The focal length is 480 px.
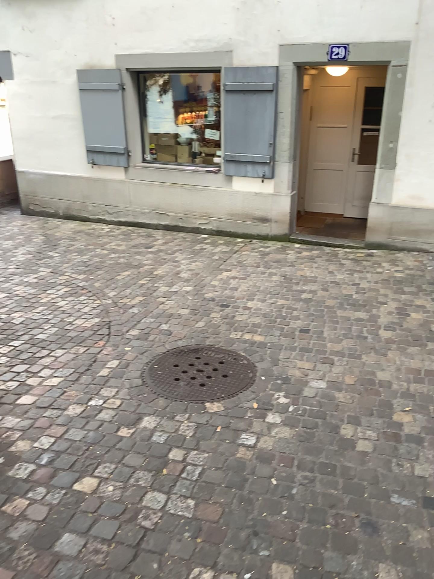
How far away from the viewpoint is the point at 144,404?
2.75 m

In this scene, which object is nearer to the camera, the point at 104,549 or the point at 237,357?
the point at 104,549

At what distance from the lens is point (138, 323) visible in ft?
12.7

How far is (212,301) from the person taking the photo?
4262 mm

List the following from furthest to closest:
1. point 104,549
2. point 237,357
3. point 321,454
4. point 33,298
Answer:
point 33,298, point 237,357, point 321,454, point 104,549

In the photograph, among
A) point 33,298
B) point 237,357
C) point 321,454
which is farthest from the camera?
point 33,298

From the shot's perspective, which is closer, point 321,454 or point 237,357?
point 321,454

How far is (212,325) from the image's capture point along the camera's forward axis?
378cm

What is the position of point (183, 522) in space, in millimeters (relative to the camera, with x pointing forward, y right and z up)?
(1921, -132, -956)

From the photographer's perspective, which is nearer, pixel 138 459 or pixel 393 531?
pixel 393 531

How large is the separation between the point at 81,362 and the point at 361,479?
1977 millimetres

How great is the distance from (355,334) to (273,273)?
4.97ft

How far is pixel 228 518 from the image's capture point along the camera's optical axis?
194 cm

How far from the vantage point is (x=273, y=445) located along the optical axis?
2.37m

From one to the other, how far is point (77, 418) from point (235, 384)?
94 centimetres

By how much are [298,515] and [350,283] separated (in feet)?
9.66

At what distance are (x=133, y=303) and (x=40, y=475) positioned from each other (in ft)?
7.18

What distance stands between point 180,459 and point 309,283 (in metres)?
2.68

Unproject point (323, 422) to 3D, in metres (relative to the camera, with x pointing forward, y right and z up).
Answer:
(2.54, 0.57, -0.74)

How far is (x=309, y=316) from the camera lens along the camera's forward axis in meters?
3.87

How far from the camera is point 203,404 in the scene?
8.99 feet

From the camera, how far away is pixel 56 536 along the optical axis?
6.15 feet

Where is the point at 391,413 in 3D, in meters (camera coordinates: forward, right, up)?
(2.59, 0.94, -0.70)
